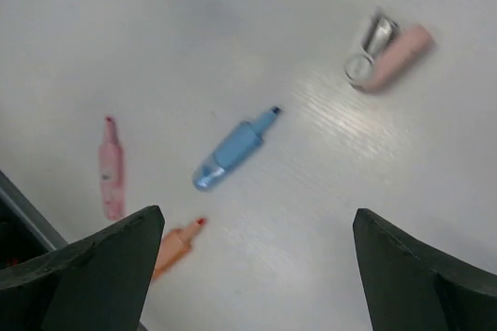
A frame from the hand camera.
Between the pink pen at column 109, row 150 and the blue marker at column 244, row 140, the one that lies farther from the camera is the pink pen.
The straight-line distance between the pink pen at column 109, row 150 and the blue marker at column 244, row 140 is 17.2 cm.
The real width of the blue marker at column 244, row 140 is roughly 2.9 cm.
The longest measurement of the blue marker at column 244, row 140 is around 11.1 cm.
